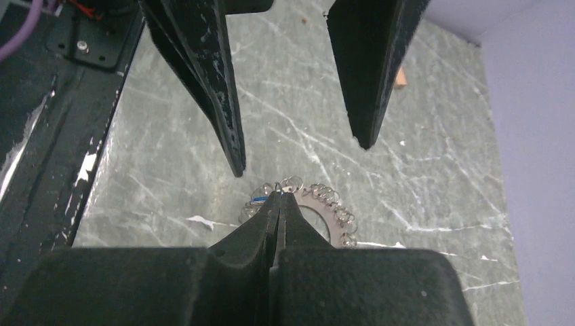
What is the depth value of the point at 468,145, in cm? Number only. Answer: 59.5
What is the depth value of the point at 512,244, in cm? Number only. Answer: 56.4
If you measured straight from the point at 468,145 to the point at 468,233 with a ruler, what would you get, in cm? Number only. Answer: 18.1
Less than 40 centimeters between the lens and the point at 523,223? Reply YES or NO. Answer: NO
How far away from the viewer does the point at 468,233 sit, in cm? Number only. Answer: 52.3
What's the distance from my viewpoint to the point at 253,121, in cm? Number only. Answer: 41.1
